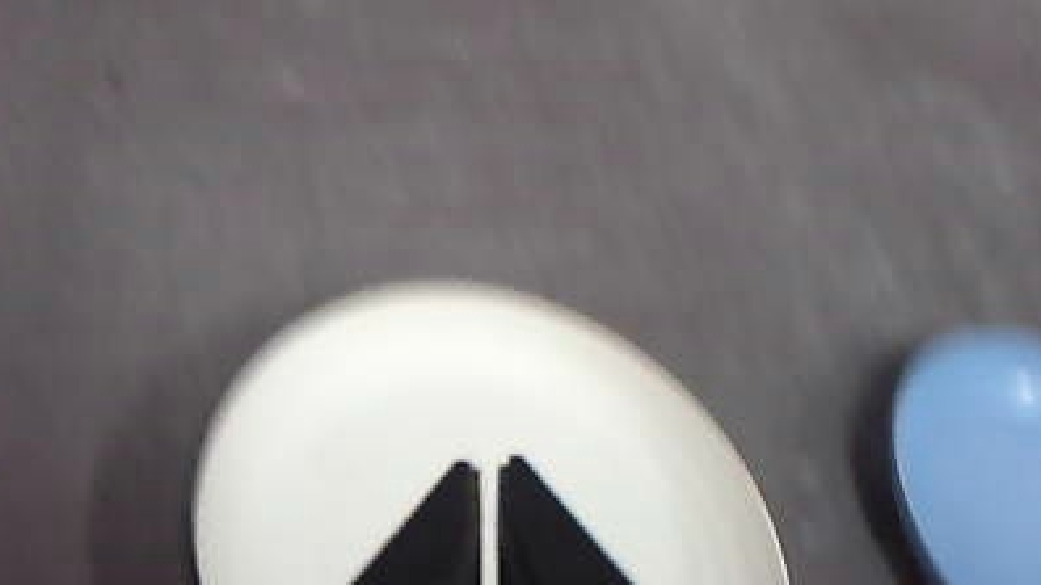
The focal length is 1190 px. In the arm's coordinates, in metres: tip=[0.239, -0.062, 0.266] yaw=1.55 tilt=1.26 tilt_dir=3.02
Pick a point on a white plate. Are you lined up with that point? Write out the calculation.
White plate: at (392, 444)
Spot straight below the gripper: below the picture
Offset right in the picture ≈ 0.036 m
Offset up in the picture ≈ 0.198 m
Picture right, in the arm's axes = (cos(yaw), sin(yaw)) = (cos(1.55), sin(1.55)) = (0.021, 1.000)
Picture up, in the arm's axes = (-sin(yaw), cos(yaw)) = (-1.000, 0.021)
Move = offset right · picture right + offset up · picture up = 0.036 · (0.021, 1.000) + 0.198 · (-1.000, 0.021) = (-0.197, 0.040) m
Target = tip + move = (0.239, -0.062) + (-0.197, 0.040) = (0.042, -0.022) m
Distance to move = √((-0.197)² + 0.040²) = 0.201 m
Lined up (within 0.02 m)? 0.201 ≥ 0.02, so no
